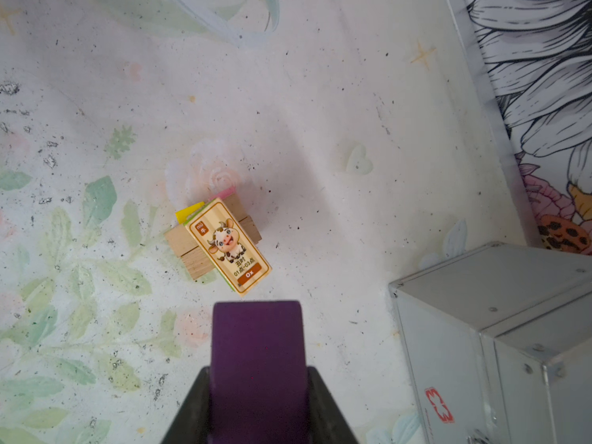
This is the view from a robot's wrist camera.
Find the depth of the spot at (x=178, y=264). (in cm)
Around 27.3 centimeters.

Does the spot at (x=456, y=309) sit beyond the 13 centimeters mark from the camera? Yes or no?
Yes

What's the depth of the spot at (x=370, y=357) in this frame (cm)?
Roughly 35.0 centimeters from the viewpoint.

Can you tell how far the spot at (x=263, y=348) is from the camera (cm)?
The spot at (x=263, y=348) sits about 8.1 centimeters away.

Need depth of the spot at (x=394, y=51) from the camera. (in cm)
It's roughly 32.8 centimeters from the lens.

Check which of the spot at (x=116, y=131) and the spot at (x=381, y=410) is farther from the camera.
Looks like the spot at (x=381, y=410).

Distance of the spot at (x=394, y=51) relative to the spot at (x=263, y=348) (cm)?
That's roughly 34.9 centimeters.

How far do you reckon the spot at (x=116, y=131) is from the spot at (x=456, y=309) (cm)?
Straight line: 36.6 centimeters.

